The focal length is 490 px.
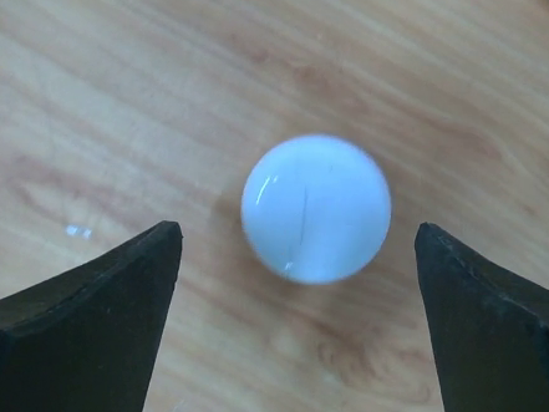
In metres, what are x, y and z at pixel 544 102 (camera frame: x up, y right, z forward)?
(0.036, 0.094, 0.159)

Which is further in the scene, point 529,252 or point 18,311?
point 529,252

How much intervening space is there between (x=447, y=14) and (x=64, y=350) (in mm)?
148

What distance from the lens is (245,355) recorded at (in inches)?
7.34

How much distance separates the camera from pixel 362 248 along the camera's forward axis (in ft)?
0.513

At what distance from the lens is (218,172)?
0.174 meters

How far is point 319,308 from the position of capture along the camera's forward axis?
181 millimetres

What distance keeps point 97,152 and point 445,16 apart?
0.131m

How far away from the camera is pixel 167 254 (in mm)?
143

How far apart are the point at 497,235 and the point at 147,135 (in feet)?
0.427

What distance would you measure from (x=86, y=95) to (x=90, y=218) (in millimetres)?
44

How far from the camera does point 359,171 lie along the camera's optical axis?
15.1 centimetres

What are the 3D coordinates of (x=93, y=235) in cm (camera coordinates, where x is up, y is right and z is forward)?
(-1.1, -6.5, 18.3)

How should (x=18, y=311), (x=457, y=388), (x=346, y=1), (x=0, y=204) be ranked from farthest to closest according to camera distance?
(x=0, y=204)
(x=346, y=1)
(x=457, y=388)
(x=18, y=311)

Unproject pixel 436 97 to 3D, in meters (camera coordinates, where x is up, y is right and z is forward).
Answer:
(0.038, 0.056, 0.162)

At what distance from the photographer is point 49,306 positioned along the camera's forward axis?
0.290 feet

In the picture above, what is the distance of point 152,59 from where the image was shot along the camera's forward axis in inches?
6.65

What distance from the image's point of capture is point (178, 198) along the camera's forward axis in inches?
6.99

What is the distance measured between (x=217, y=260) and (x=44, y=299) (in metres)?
0.091

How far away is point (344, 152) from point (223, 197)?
0.049 meters

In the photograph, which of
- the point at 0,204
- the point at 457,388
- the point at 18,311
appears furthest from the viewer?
the point at 0,204

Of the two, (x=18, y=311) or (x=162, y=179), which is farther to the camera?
(x=162, y=179)

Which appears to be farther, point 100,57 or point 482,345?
point 100,57
